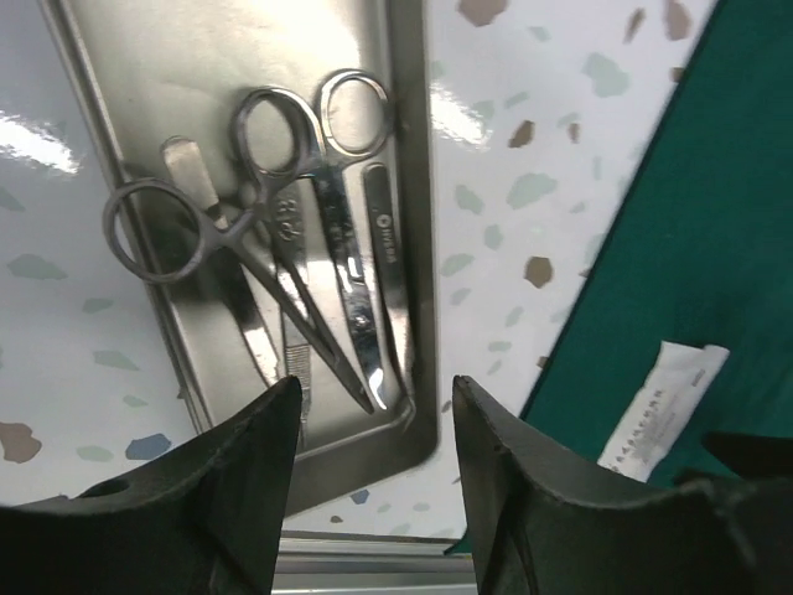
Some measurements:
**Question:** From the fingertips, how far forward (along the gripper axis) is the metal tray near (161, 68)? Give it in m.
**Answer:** 0.055

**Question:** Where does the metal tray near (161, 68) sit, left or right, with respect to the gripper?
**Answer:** left

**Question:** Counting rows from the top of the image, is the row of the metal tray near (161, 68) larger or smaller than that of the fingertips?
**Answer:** smaller

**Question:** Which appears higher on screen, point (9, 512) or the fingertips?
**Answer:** the fingertips

